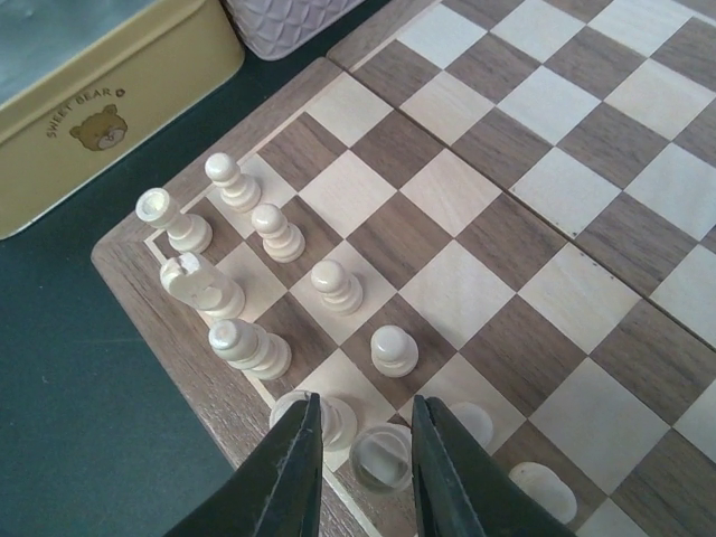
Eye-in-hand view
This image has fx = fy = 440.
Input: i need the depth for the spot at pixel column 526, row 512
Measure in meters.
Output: 0.05
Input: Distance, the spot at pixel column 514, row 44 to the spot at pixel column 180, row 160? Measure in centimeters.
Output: 17
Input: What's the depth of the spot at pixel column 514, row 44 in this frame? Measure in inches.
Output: 8
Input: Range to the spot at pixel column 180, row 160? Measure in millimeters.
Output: 233
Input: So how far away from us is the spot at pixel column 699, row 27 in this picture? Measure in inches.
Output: 7
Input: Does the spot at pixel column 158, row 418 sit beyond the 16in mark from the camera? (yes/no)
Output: No.
